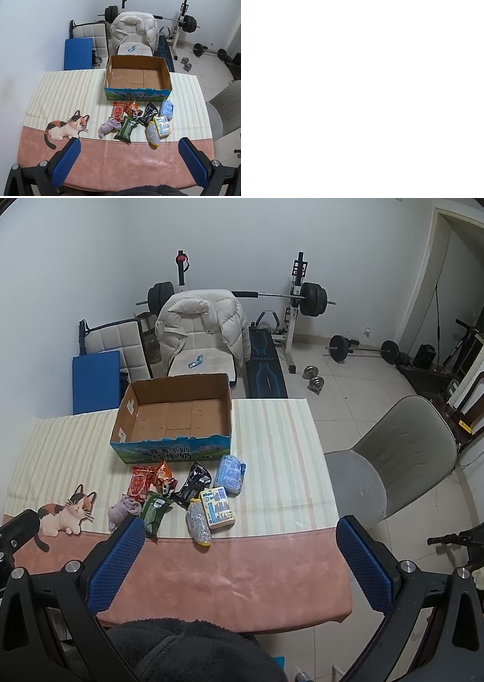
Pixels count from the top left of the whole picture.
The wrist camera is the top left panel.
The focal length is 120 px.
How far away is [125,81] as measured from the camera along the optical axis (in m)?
0.678

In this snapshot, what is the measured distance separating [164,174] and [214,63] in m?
2.467

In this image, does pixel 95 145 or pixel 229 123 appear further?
pixel 229 123

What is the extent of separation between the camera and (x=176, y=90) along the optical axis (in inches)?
25.18

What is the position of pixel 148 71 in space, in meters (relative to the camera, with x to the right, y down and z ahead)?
(0.169, -0.163, 0.707)

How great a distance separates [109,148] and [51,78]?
2.046 ft

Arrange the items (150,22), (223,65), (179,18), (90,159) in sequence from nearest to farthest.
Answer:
(90,159) < (150,22) < (179,18) < (223,65)

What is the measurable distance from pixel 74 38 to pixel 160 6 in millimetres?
1526

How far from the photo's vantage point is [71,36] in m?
1.029

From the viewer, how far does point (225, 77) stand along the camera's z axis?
5.222ft

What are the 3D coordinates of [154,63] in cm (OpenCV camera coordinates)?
(20.1, -21.3, 67.1)

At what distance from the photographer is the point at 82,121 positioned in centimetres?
56.4

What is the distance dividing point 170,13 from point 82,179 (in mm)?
2404

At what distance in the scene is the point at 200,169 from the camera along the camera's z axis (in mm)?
63

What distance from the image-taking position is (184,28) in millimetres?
1447

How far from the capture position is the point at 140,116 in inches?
22.20

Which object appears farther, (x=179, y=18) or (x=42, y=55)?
(x=179, y=18)

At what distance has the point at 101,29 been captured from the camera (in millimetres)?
1005

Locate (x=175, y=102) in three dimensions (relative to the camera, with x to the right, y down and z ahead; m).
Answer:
(0.303, 0.023, 0.599)

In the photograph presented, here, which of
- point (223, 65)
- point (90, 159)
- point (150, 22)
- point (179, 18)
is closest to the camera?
point (90, 159)

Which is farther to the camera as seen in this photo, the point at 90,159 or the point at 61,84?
the point at 61,84

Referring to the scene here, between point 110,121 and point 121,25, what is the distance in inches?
45.74

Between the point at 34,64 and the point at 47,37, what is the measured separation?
9.66 inches
